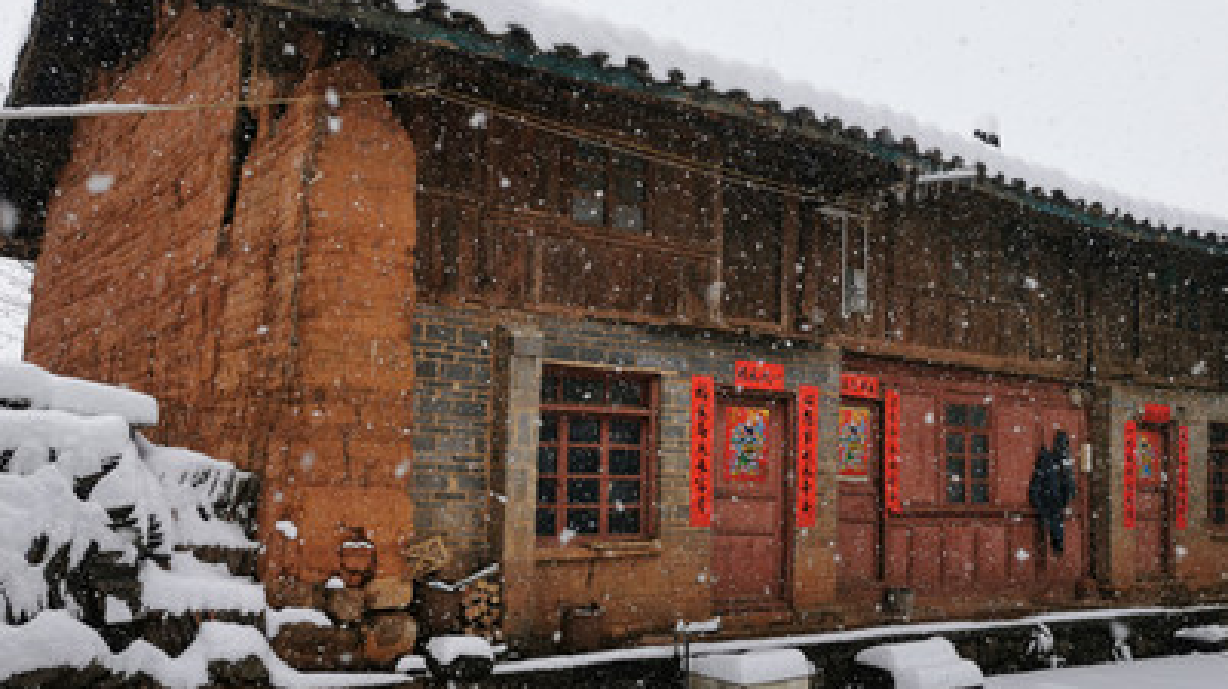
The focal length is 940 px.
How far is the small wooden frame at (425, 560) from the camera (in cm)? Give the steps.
Edges: (406, 564), (451, 549)
Actual size ≈ 32.5 cm
Size in the image = sqrt((451 - 406)^2 + (564 - 549)^2) = 47 px
Depth = focal length * actual size / size in the image = 940 * 32.5 / 47 = 650.0 cm
